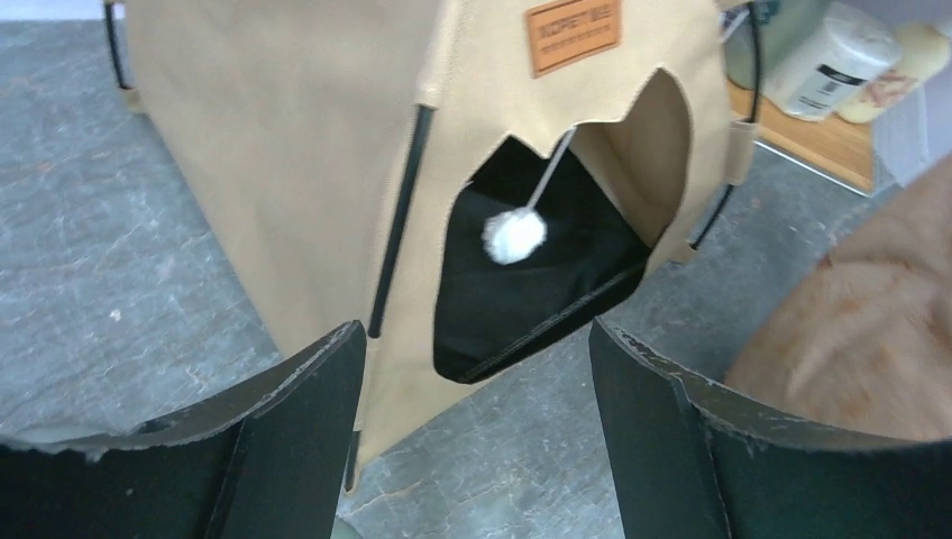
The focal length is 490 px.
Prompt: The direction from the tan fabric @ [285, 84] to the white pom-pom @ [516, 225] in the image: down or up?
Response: down

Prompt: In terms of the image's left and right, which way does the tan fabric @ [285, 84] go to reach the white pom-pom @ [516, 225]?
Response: right

